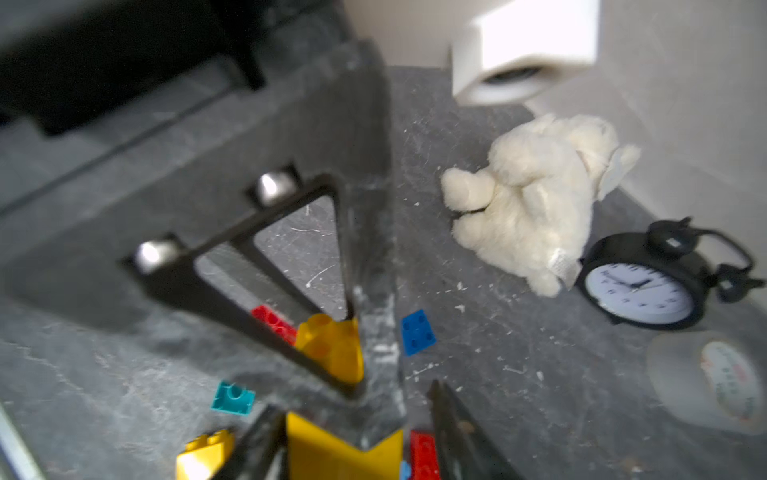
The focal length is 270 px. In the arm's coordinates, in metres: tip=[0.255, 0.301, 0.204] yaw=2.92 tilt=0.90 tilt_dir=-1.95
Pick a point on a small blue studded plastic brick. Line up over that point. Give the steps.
Small blue studded plastic brick: pixel (419, 339)
Where the gripper would land: (371, 393)
Offset right in the image: about 0.076 m
Offset up in the image: about 0.032 m
Image right, in the arm's axes = (cos(yaw), sin(yaw)) = (cos(2.92), sin(2.92)) = (-0.976, 0.220)
Image up, in the arm's axes = (-sin(yaw), cos(yaw)) = (-0.220, -0.976)
Move = offset right * image right + offset up * image up = 0.076 * (-0.976, 0.220) + 0.032 * (-0.220, -0.976) = (-0.081, -0.015) m
Target = tip + move = (0.255, 0.301) + (-0.081, -0.015) = (0.174, 0.286) m
Length of the move = sqrt((-0.081)^2 + (-0.015)^2) = 0.082 m
Lined up already (within 0.02 m)? 0.082 >= 0.02, so no
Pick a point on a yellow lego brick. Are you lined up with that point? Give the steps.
Yellow lego brick: pixel (320, 457)
Where the gripper would land: (371, 393)
Offset right in the image: about -0.017 m
Offset up in the image: about -0.013 m
Image right, in the arm's axes = (cos(yaw), sin(yaw)) = (cos(2.92), sin(2.92)) = (-0.976, 0.220)
Image up, in the arm's axes = (-sin(yaw), cos(yaw)) = (-0.220, -0.976)
Move = offset right * image right + offset up * image up = -0.017 * (-0.976, 0.220) + (-0.013) * (-0.220, -0.976) = (0.019, 0.009) m
Target = tip + move = (0.255, 0.301) + (0.019, 0.009) = (0.274, 0.310) m
Length of the move = sqrt(0.019^2 + 0.009^2) = 0.021 m
Lined up (within 0.02 m)? 0.021 >= 0.02, so no
